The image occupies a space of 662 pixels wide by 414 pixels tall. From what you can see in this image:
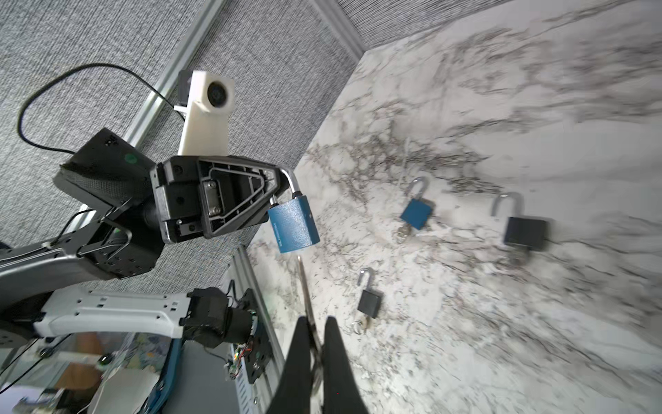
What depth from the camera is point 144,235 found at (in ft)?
0.884

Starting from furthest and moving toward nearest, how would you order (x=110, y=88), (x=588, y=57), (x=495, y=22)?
(x=110, y=88), (x=495, y=22), (x=588, y=57)

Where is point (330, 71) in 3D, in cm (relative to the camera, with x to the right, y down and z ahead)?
(3.0, -40.1, 78.1)

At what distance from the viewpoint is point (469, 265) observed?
26.7 cm

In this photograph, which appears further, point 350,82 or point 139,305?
point 350,82

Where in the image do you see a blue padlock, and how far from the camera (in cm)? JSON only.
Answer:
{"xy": [293, 226], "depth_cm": 17.2}

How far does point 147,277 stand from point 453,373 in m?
0.800

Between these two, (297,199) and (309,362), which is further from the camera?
(297,199)

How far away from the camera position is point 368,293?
0.334 meters

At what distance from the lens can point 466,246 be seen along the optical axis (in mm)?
278

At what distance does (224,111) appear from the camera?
0.220m

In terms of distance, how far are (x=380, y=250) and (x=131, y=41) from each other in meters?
0.708

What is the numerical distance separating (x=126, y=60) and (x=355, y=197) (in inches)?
24.26

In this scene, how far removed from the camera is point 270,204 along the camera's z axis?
200mm

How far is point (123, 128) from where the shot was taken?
572 mm

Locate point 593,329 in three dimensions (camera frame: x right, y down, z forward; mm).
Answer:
(217, 98, 185)

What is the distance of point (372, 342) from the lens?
1.012 feet

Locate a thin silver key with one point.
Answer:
(304, 286)

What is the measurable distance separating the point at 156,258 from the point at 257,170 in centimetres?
19.3
